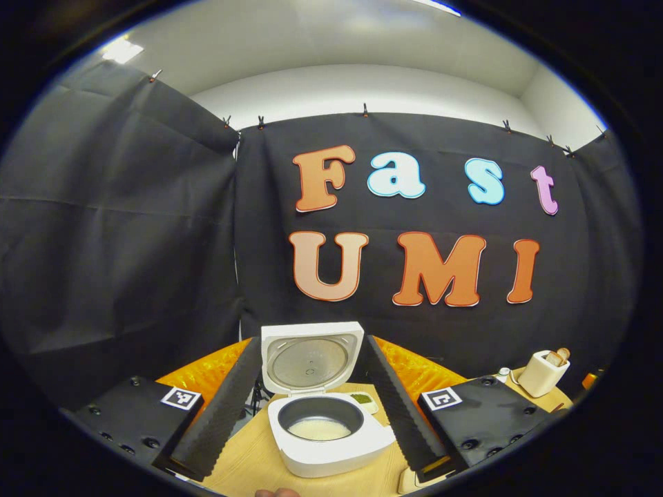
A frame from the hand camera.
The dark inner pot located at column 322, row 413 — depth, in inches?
17.6

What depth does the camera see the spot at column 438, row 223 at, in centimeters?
78.9

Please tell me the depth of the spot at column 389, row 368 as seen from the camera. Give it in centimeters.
10.2

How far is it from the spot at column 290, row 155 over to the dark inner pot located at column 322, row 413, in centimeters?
118.4

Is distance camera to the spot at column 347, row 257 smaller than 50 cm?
No.

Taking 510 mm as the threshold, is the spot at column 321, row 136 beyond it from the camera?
Yes.

